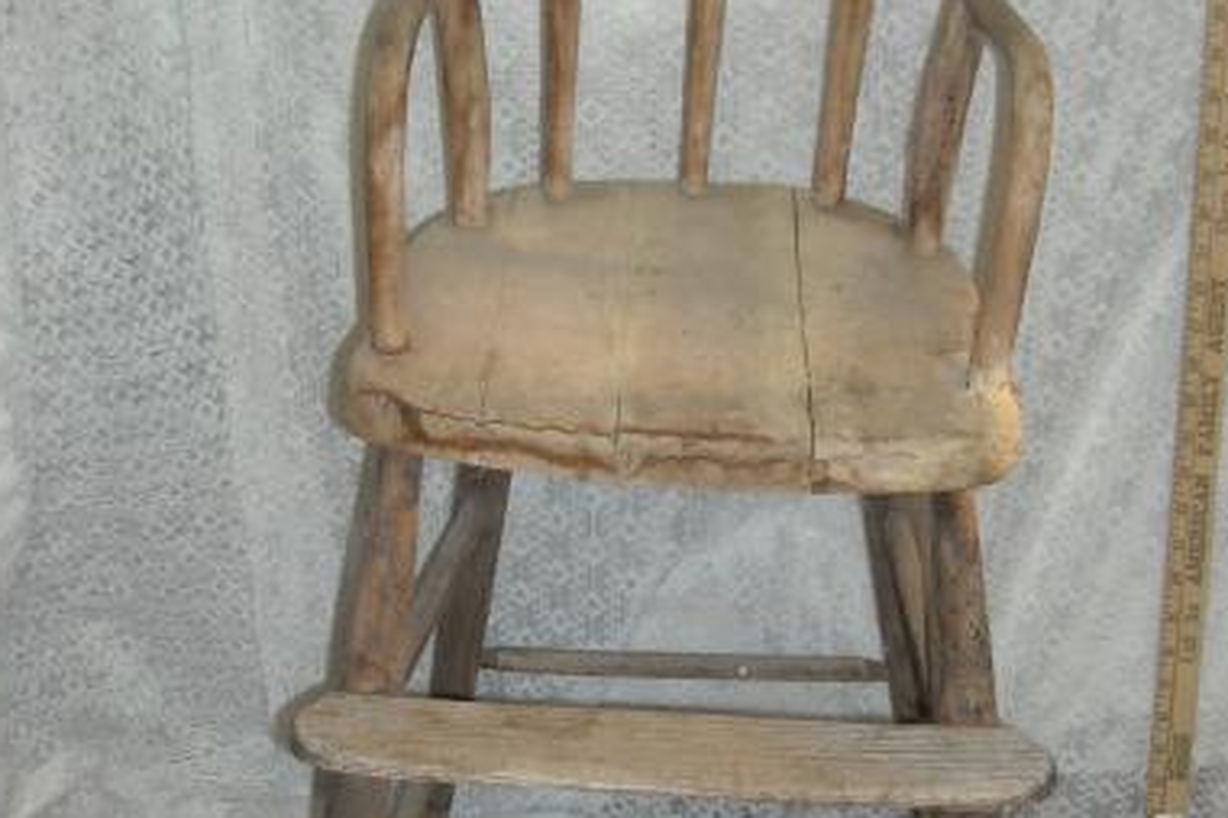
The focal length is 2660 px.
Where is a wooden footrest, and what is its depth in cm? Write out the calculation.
Position in the image: (670, 754)
Opposite edges: (295, 729), (1051, 774)
Size in the image = sqrt((1051 - 295)^2 + (774 - 729)^2) = 757 px
Actual size: about 41.7 cm
Depth = focal length * actual size / size in the image = 2660 * 41.7 / 757 = 146.5 cm
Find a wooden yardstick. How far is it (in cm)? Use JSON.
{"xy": [1219, 205], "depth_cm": 186.5}
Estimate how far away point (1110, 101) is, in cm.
188.3
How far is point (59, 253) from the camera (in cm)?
187.0
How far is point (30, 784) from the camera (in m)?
1.996
